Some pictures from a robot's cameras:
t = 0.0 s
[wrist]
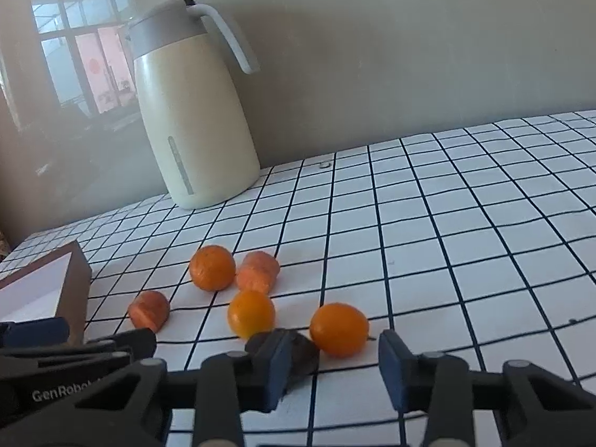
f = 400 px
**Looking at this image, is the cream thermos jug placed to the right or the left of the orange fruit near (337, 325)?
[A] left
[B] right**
[A]

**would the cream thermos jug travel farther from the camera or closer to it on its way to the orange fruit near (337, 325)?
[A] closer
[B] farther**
[A]

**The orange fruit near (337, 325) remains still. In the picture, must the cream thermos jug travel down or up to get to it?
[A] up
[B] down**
[B]

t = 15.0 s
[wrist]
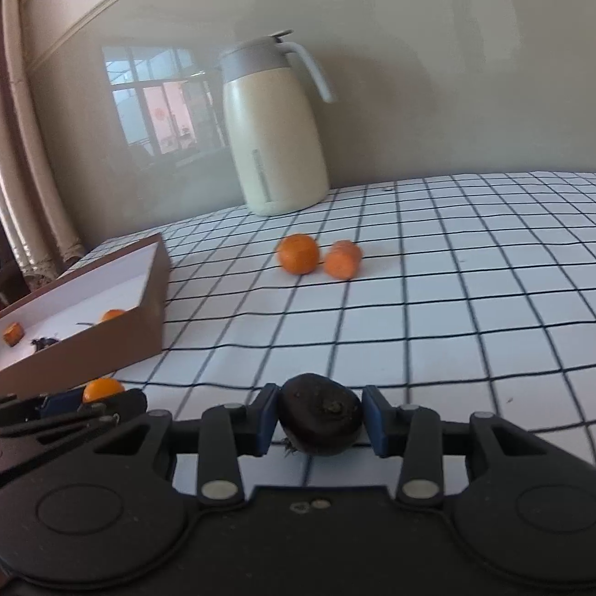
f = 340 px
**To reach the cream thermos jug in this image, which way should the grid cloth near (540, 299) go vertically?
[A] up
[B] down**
[A]

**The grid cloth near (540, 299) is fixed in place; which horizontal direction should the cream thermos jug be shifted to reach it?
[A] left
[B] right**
[B]

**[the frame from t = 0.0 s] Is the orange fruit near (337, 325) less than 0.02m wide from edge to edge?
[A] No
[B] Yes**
[A]

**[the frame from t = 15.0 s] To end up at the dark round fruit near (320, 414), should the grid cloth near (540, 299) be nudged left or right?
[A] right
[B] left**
[B]

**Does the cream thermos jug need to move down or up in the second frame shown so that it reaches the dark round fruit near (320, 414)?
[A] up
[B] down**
[B]

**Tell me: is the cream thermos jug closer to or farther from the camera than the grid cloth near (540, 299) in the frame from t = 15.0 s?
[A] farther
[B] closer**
[A]

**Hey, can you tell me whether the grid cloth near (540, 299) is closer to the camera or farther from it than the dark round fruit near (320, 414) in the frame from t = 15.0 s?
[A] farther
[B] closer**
[A]

